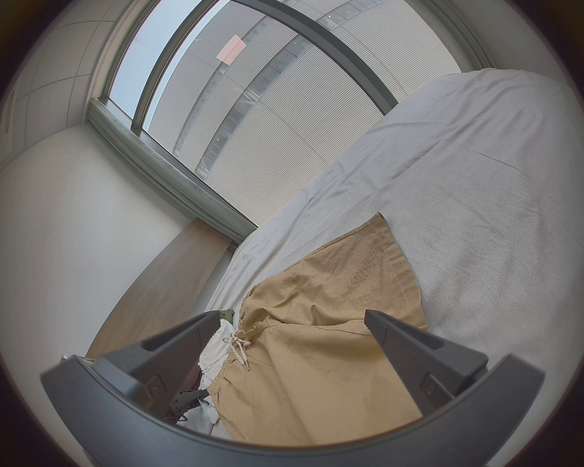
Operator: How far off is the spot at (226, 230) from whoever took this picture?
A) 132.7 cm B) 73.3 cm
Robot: A
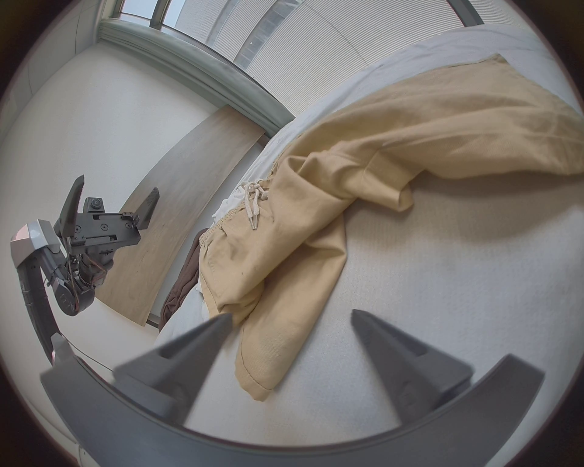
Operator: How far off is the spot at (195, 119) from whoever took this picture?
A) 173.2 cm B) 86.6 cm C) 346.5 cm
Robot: B
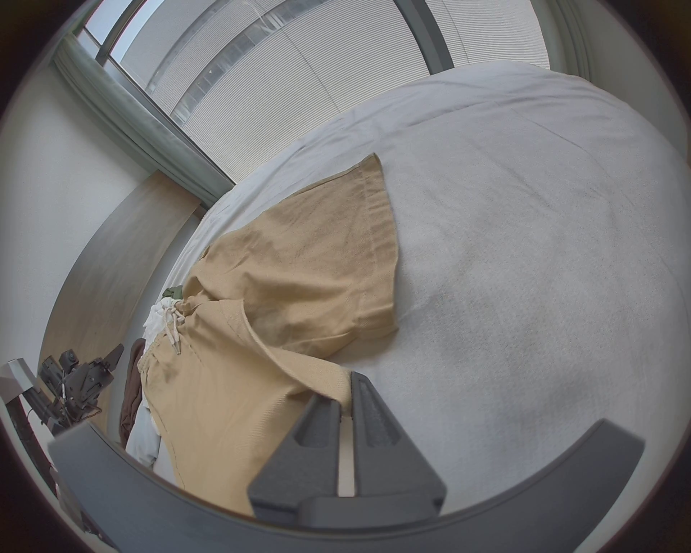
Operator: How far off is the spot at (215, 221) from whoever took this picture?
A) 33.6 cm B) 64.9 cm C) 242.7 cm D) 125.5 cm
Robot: B
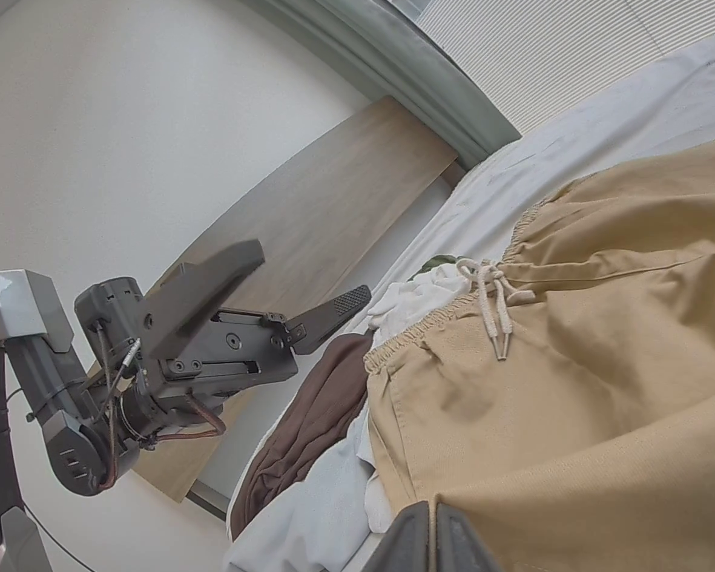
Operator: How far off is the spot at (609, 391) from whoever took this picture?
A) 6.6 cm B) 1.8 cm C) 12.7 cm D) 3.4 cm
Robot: C
